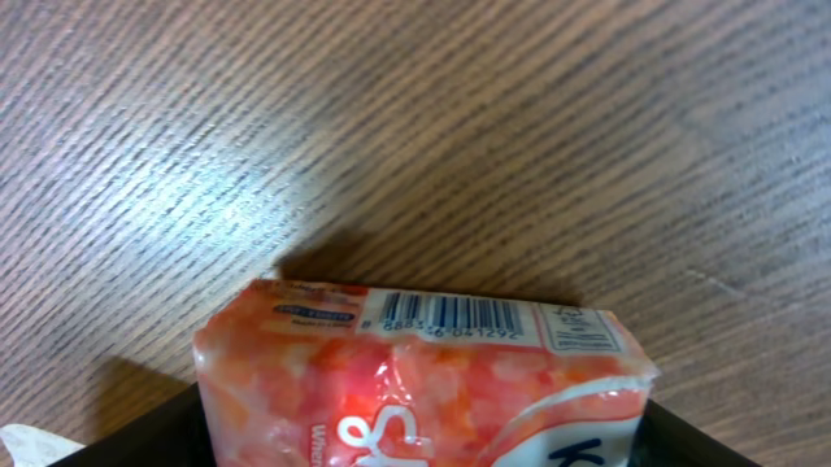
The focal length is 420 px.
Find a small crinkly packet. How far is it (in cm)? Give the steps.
Pixel: (359, 375)
Edges: (198, 373), (656, 373)
Size in the image = 656 - 198 = 458 px
True size ~ 7.4 cm
Depth = focal length * true size / size in the image = 420 * 7.4 / 458 = 6.8 cm
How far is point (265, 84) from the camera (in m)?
0.08
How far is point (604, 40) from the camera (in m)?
0.07
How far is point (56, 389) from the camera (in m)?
0.12
